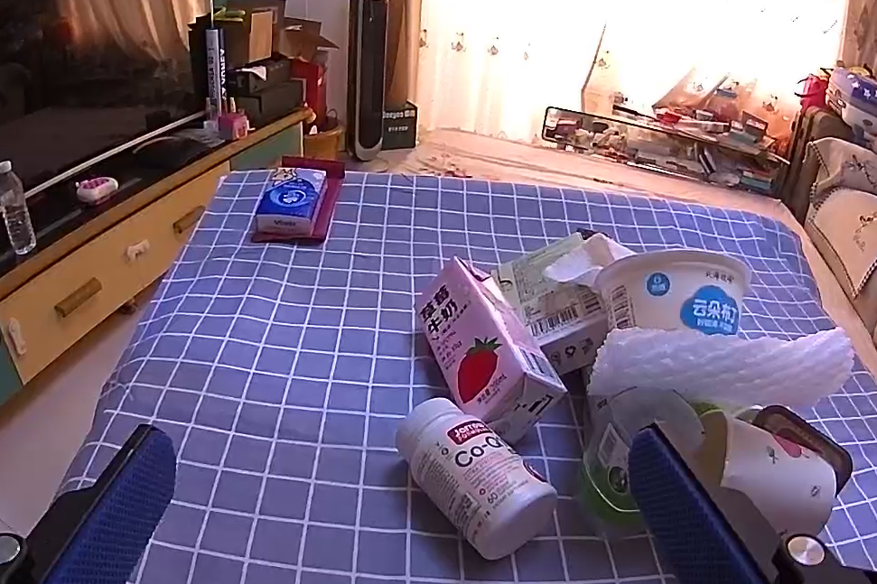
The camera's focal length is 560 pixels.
If you packed items into a bag while scanning the picture left to right, would the bottle at pixel 466,468 go in after the blue tissue pack?
[A] no
[B] yes
Answer:
B
Suppose the bottle at pixel 466,468 gets carried past the blue tissue pack to its far side. Would it go left or right across the image?
[A] left
[B] right
Answer:
A
If you slide a sheet of paper down over the printed photo from its top edge, which of the TV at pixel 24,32 or the bottle at pixel 466,468 gets hidden first?
[A] the bottle
[B] the TV
Answer:
B
